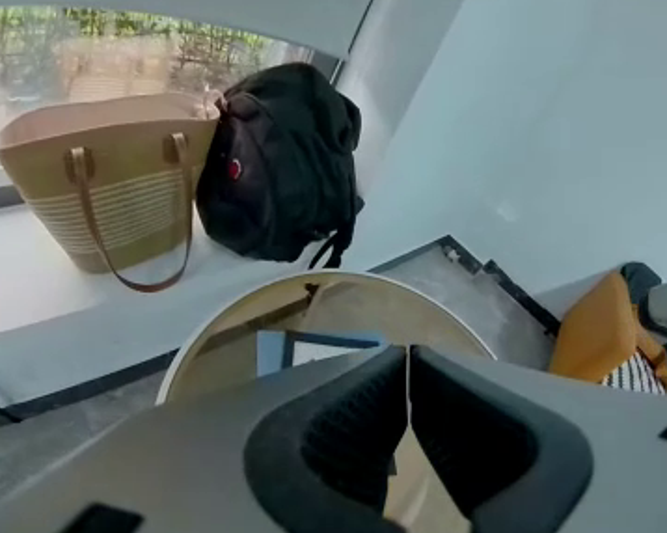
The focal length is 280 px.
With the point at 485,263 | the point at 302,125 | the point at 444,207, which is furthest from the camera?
the point at 485,263

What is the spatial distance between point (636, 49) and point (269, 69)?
161.1 centimetres

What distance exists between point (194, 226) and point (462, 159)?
0.89 metres

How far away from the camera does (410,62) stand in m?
0.50

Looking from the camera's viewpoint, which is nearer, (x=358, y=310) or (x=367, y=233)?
(x=358, y=310)

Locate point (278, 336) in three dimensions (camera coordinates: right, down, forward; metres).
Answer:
(-0.087, 0.110, 0.458)

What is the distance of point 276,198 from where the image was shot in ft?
1.39

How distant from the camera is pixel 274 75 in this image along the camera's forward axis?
43.8cm

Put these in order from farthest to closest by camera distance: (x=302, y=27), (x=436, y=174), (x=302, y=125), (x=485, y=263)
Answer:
1. (x=485, y=263)
2. (x=436, y=174)
3. (x=302, y=27)
4. (x=302, y=125)

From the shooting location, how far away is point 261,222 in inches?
18.16

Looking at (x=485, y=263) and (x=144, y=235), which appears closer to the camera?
(x=144, y=235)

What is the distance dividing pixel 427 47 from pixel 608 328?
3.717ft

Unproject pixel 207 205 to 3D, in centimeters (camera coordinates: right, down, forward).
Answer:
(-24.4, -10.8, 53.4)

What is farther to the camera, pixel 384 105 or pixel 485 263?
pixel 485 263

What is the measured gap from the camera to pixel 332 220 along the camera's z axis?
504mm

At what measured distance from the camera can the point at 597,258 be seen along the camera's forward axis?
1.09 metres

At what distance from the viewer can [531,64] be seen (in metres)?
0.66

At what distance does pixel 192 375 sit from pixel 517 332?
1518 mm

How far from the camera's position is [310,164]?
16.00 inches

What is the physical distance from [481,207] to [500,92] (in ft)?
2.85

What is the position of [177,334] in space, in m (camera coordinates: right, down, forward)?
(-0.365, 0.165, 0.661)

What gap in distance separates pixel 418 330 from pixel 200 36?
93.4cm

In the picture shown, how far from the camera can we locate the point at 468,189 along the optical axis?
3.984ft
